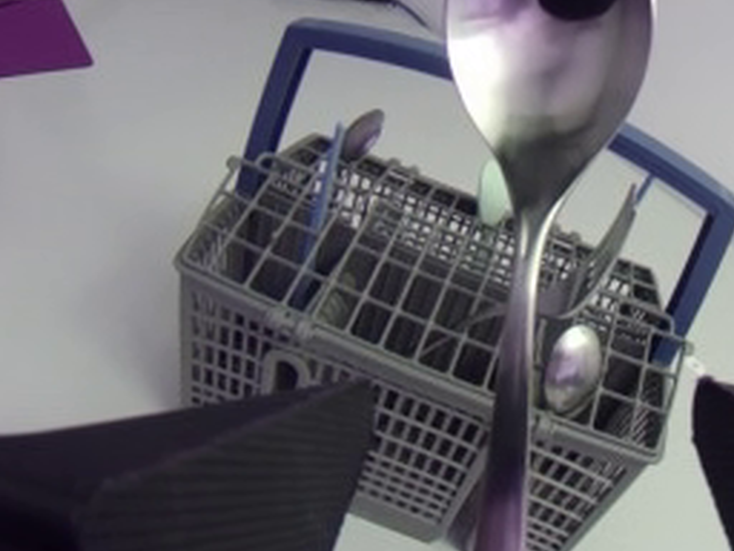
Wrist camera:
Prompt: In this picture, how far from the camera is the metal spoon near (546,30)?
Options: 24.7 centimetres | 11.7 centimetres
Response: 11.7 centimetres

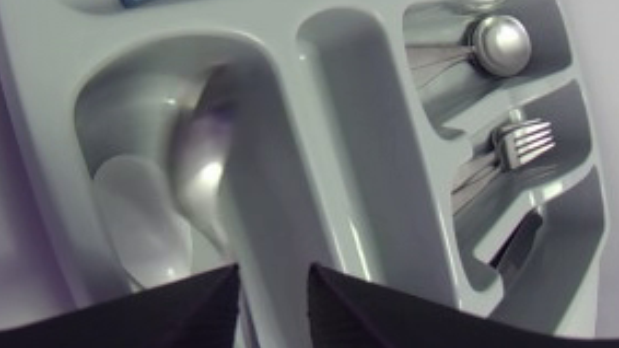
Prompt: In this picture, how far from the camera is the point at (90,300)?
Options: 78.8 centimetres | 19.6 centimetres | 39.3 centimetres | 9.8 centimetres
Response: 9.8 centimetres

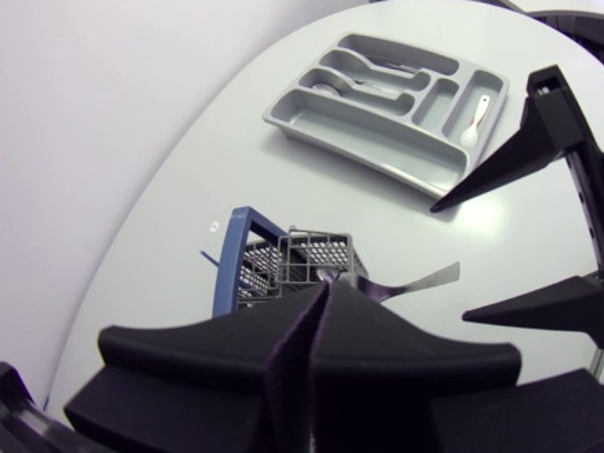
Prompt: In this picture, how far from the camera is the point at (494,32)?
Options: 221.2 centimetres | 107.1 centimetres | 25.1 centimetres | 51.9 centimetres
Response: 51.9 centimetres

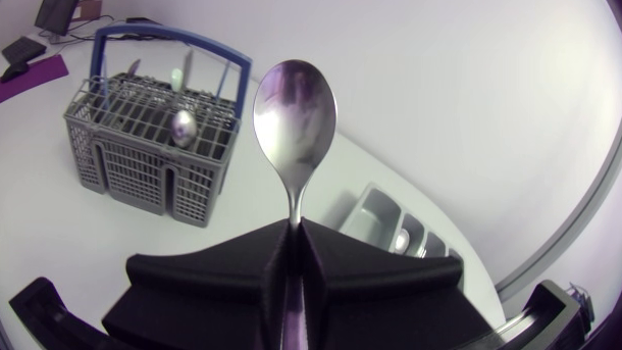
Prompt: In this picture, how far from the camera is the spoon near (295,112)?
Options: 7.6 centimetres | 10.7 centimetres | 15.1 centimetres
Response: 10.7 centimetres

